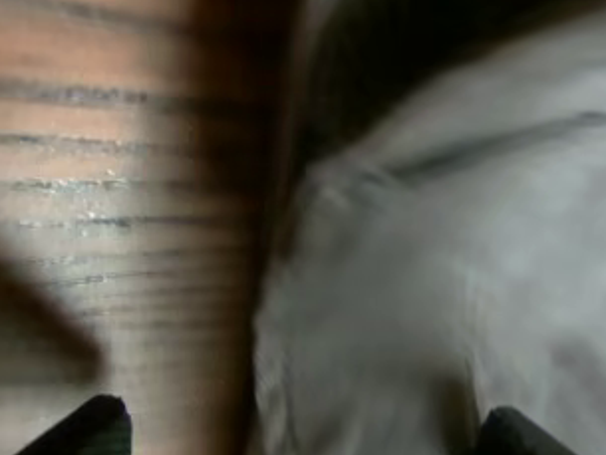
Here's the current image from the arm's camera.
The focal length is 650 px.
Operator: Compared with point (366,26), is point (507,362) closer to the camera?
Robot: No
Operator: What's the camera depth reading for point (227,153)? (in centimetres)
Robot: 8.2 cm
Operator: How far does the camera sit from point (239,98)? (in centimetres)
Robot: 7.8 cm
